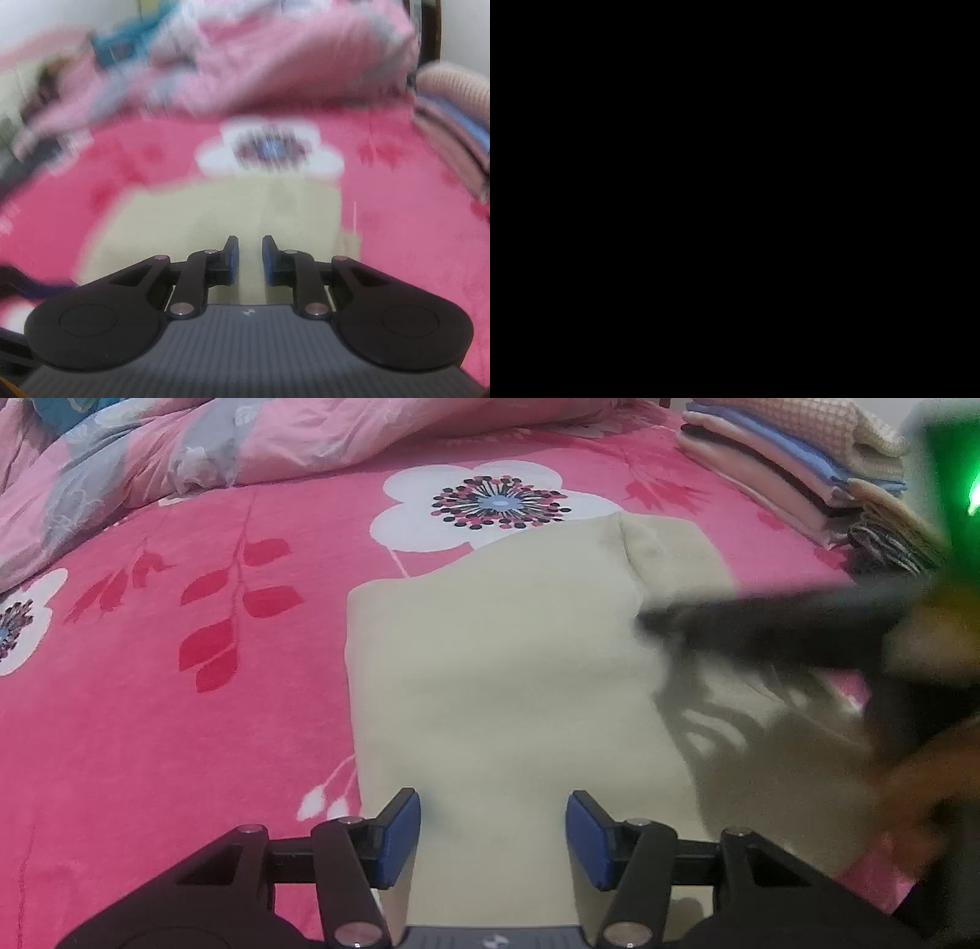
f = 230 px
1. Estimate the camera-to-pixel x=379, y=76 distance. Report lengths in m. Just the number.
0.463
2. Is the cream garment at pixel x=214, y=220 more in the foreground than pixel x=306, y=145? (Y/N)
Y.
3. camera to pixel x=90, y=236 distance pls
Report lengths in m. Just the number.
0.246
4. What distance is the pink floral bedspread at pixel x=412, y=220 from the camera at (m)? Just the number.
0.224
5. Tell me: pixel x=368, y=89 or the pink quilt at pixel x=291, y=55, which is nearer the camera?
pink quilt at pixel x=291, y=55
